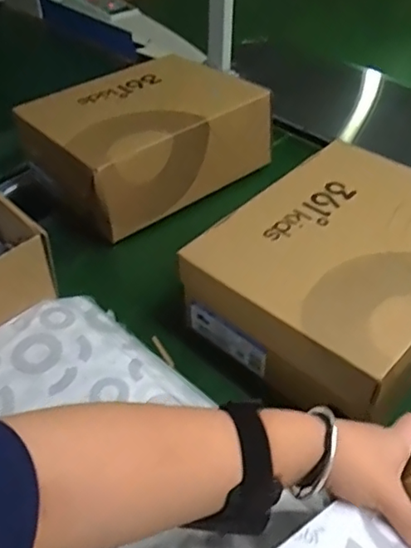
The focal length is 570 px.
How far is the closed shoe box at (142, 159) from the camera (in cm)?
80.6
